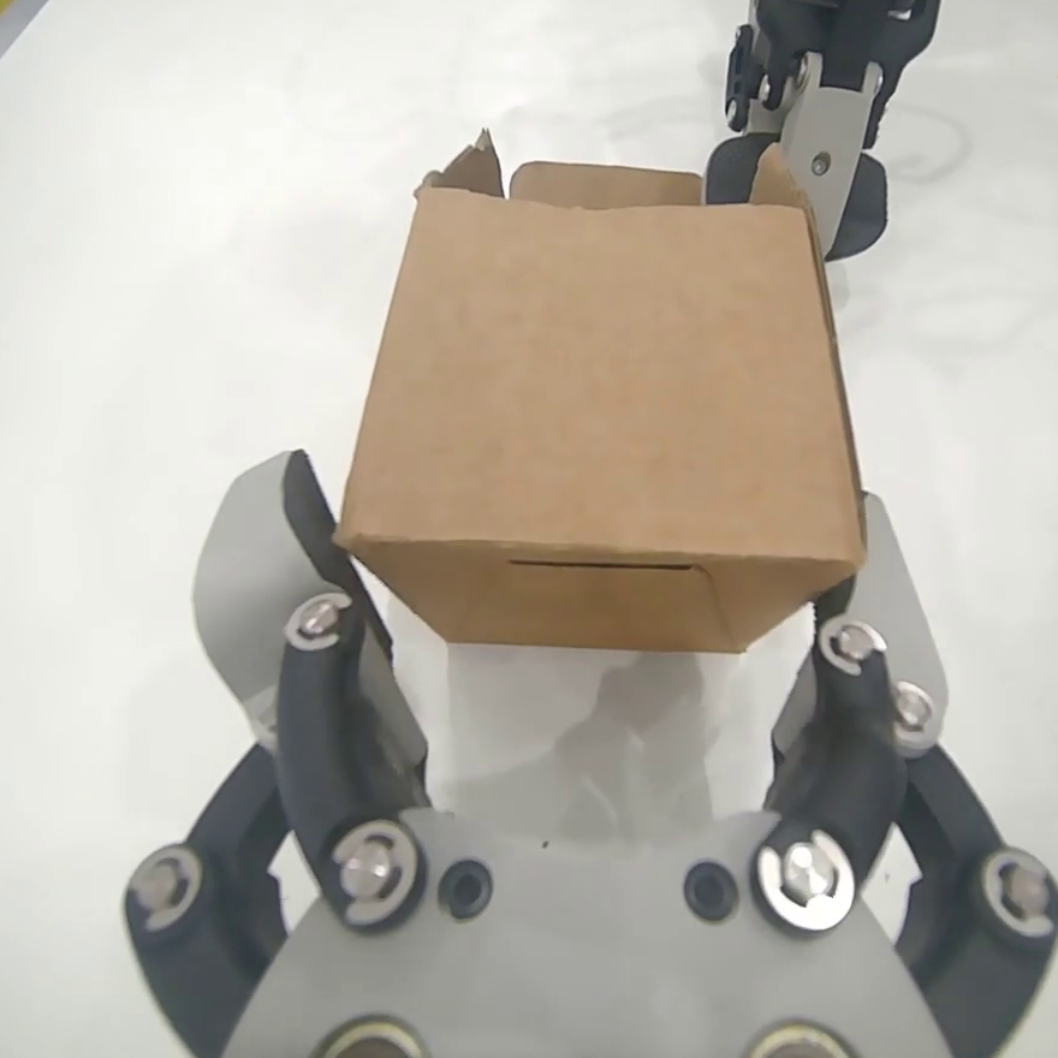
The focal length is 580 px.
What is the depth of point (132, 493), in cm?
17.3
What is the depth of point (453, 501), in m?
0.090
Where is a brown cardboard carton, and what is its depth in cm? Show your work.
Position in the image: (608, 381)
Endpoints: (364, 411), (850, 434)
Apparent size = sqrt((850 - 364)^2 + (434 - 411)^2) = 487 px
True size: about 8.2 cm
Depth = focal length * true size / apparent size = 580 * 8.2 / 487 = 9.8 cm
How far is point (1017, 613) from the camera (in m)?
0.161
